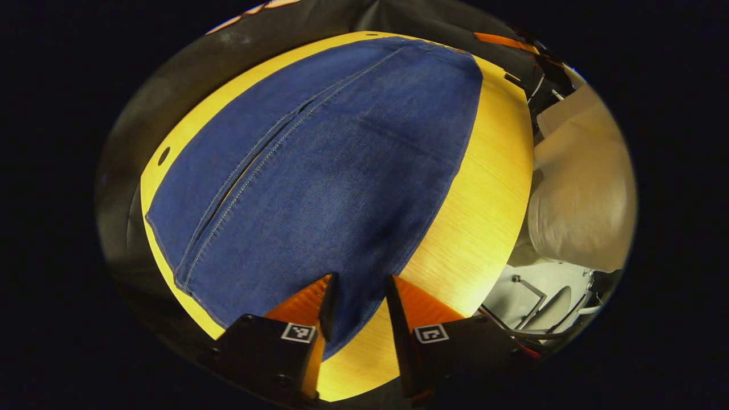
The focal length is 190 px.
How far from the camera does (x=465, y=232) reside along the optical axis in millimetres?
141

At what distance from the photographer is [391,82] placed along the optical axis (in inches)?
7.26

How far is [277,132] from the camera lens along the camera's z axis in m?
0.161

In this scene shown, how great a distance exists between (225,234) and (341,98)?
20.5 cm

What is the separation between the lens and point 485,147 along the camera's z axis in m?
0.165

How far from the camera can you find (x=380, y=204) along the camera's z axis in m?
0.143

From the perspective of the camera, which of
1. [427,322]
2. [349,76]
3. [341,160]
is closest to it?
[427,322]

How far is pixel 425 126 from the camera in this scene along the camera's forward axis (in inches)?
6.51

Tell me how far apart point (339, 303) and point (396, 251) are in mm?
64

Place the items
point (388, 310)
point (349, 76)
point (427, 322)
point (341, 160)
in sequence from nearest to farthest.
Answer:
1. point (427, 322)
2. point (388, 310)
3. point (341, 160)
4. point (349, 76)

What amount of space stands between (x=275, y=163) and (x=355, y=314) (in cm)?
16.3

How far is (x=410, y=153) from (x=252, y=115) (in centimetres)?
20.2

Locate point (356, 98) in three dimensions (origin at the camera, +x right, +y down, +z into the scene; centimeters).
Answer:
(-0.9, -14.3, 17.4)

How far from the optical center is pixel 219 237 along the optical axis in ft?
0.428

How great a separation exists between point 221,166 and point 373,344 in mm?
250

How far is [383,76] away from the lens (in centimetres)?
18.8

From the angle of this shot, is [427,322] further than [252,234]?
No

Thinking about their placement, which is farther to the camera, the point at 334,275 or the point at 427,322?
the point at 334,275

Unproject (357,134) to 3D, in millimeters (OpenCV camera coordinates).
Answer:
(-7, -80, 159)

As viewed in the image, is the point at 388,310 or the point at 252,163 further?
the point at 252,163

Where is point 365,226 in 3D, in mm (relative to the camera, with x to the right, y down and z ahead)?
(1, 16, 139)

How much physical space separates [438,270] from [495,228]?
0.074 metres

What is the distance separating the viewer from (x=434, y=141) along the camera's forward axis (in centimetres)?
16.1
